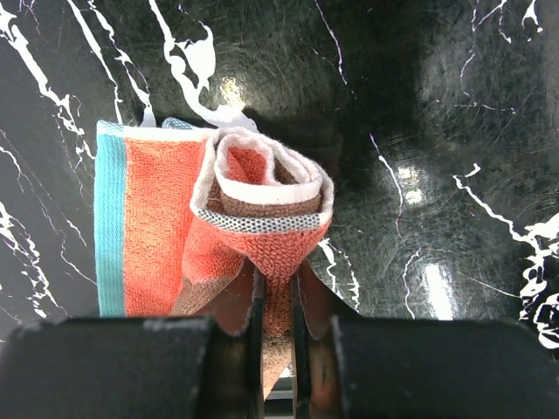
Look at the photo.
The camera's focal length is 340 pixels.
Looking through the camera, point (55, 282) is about 23.1 cm away.
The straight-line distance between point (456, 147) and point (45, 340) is 14.2 cm.
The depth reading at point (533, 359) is 3.2 cm.
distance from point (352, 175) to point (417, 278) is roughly 6.5 cm
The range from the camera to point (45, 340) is 3.3 cm.
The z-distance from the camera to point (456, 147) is 13.5 cm.
